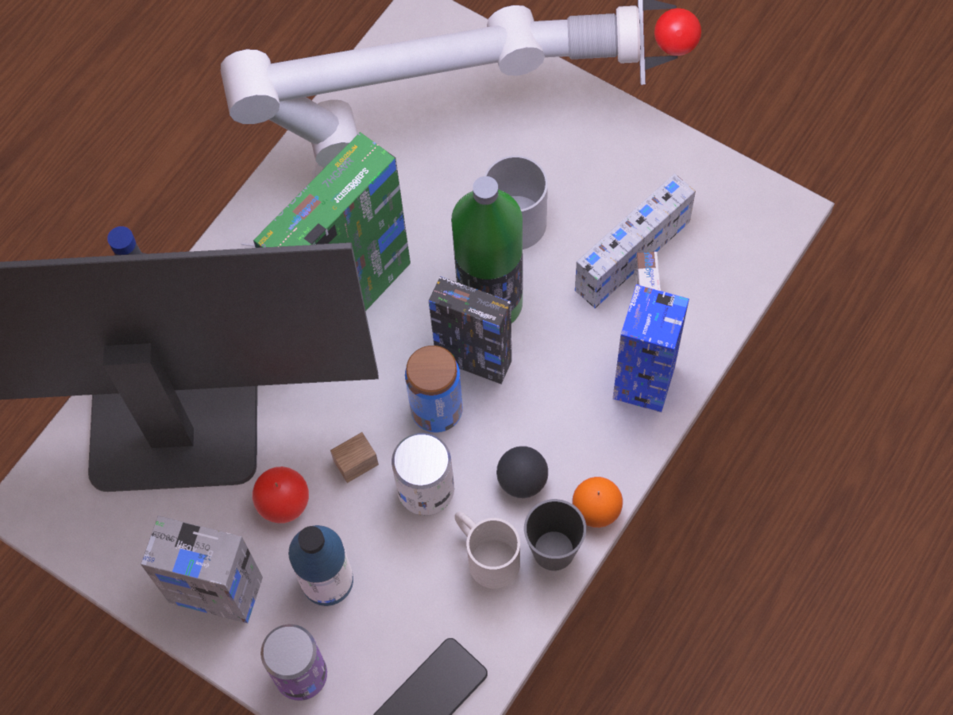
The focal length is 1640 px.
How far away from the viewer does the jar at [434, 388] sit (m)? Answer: 2.03 metres
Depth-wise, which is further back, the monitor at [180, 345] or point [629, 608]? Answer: point [629, 608]
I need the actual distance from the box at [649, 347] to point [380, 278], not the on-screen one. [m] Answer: 0.41 metres
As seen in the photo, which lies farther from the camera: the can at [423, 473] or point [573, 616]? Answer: point [573, 616]
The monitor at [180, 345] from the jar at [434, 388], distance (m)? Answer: 0.32 metres
